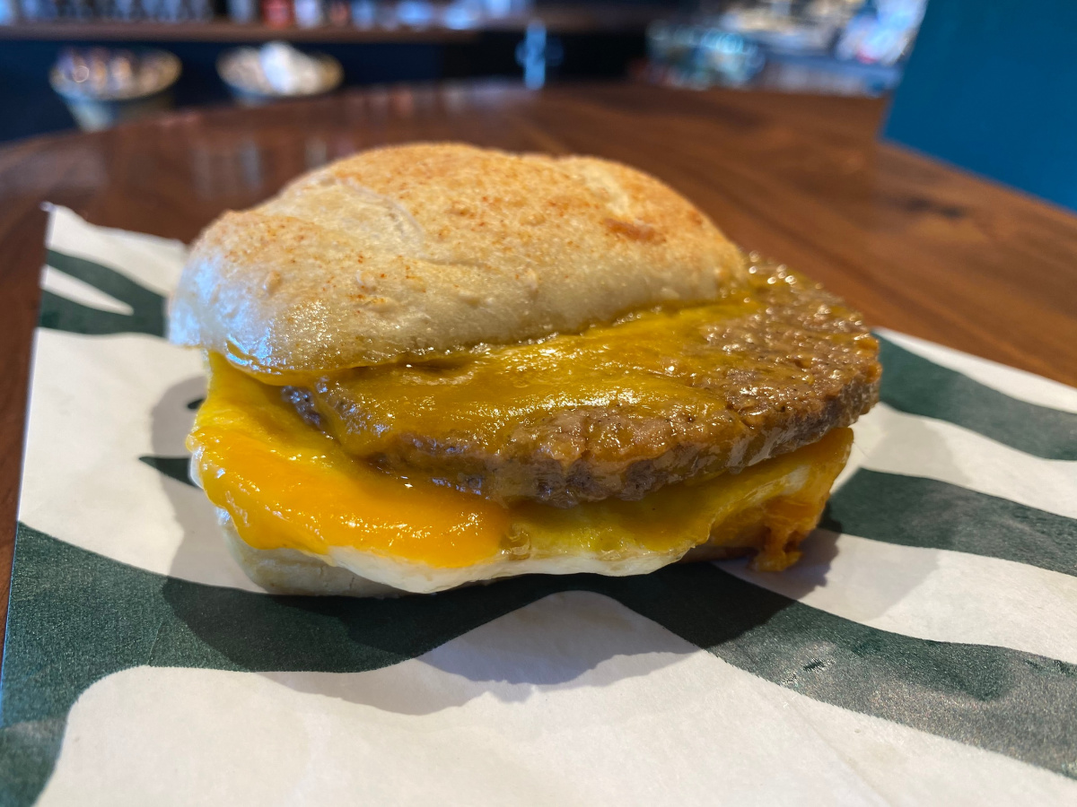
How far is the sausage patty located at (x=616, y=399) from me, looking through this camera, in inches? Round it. about 6 inches
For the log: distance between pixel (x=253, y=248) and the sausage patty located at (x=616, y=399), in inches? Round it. about 3 inches
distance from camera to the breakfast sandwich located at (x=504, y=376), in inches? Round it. about 6 inches
